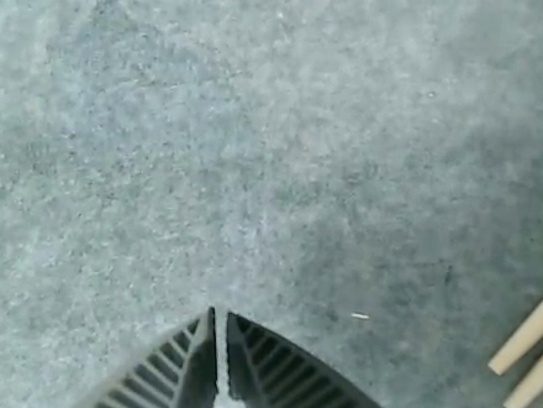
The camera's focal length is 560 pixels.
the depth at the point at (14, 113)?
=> 0.193 metres
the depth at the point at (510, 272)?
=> 0.147 metres
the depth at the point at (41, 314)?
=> 0.179 metres
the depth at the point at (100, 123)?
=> 0.184 metres
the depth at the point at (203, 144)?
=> 0.174 metres
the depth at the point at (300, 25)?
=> 0.172 metres
